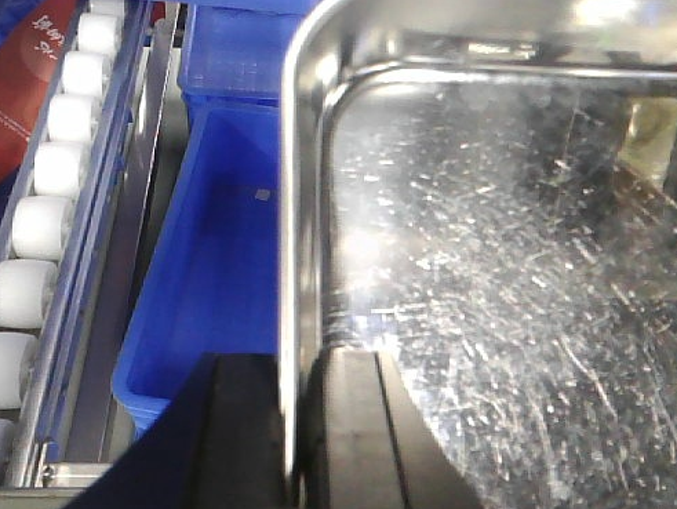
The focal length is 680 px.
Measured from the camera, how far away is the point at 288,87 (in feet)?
0.53

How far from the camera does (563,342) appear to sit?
0.17m

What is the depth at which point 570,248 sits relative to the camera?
6.82 inches

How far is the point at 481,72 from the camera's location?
7.65 inches

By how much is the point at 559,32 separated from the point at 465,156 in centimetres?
4.8

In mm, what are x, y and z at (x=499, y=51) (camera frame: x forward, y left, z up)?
(193, -45, 57)

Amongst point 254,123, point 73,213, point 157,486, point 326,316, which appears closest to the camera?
point 157,486

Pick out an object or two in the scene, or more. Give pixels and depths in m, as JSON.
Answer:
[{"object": "silver tray", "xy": [521, 286], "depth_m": 0.166}]

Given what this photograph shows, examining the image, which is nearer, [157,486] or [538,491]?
[157,486]

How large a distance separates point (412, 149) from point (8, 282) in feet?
0.68

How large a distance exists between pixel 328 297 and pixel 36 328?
18.3 cm

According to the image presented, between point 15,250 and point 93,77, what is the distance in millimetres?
134

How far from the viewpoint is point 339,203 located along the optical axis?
15.9cm

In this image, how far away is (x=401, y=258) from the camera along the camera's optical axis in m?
0.16

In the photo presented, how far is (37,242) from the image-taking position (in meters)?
0.31

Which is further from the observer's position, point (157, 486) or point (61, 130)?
point (61, 130)

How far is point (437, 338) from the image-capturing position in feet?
0.51

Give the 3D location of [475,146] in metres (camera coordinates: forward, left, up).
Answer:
(0.176, -0.035, 0.027)
